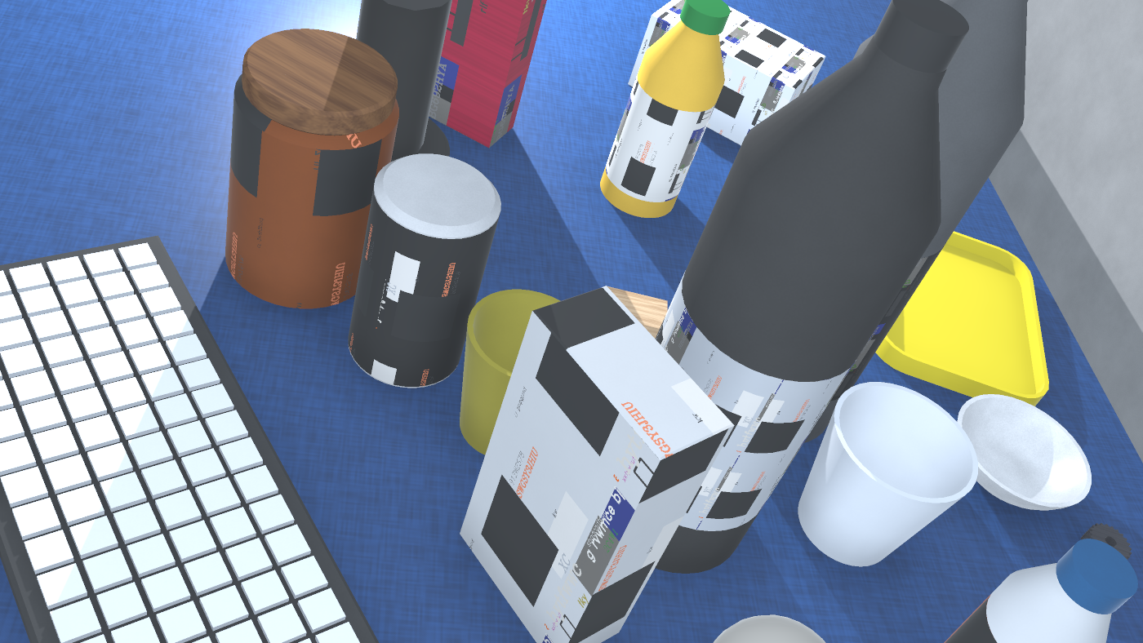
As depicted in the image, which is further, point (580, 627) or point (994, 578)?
point (994, 578)

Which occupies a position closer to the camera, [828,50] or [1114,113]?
[828,50]

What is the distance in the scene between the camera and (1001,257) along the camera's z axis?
0.867m

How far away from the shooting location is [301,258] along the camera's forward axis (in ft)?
2.010

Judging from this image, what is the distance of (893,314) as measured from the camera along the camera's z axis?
0.606 m

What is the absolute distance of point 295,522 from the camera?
530 mm

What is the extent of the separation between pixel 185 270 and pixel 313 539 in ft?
0.682

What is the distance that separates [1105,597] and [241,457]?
40.1 cm

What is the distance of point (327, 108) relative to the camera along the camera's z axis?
0.555m

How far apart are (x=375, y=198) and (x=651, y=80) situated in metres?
0.253

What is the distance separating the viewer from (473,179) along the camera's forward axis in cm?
57.6

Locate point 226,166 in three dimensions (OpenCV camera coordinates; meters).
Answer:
(-0.226, -0.102, 0.721)

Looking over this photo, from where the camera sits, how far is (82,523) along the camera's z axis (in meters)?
0.498

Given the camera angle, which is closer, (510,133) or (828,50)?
(510,133)

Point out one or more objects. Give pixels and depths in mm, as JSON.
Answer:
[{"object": "bottle", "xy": [807, 262], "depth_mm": 436}]

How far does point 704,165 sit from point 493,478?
0.423 m

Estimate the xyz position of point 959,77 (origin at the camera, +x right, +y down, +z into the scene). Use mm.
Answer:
(179, -112, 507)

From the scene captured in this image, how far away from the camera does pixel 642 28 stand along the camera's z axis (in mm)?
999
